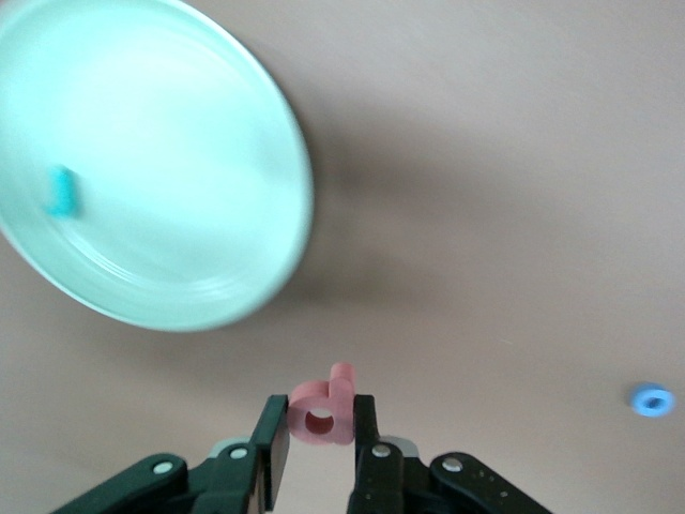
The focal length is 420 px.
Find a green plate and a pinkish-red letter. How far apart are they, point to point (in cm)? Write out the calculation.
Green plate: pixel (258, 127), depth ~ 23.6 cm
Pinkish-red letter: pixel (324, 405), depth ~ 14.6 cm
Offset in the image plane ~ 13.4 cm
Depth offset = 23.6 - 14.6 = 9.0 cm
Distance = sqrt(offset in the image plane**2 + depth offset**2) = sqrt(13.4**2 + 9.0**2) = 16.1 cm
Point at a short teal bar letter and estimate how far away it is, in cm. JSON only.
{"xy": [64, 192], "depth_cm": 25.7}
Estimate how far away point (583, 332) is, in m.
0.28
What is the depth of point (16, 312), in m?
0.31
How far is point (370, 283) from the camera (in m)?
0.28
